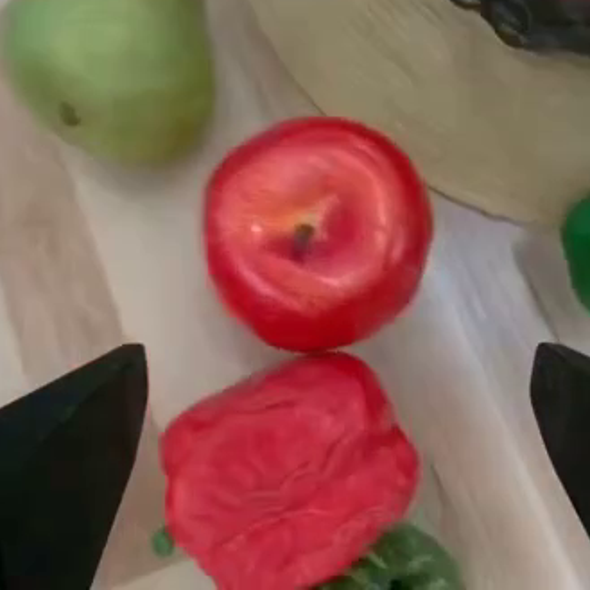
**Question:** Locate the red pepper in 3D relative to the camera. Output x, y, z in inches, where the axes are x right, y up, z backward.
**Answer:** (0.0, -2.4, -6.8)

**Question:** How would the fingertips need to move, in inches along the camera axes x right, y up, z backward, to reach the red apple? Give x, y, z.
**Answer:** (0.0, 1.2, -2.7)

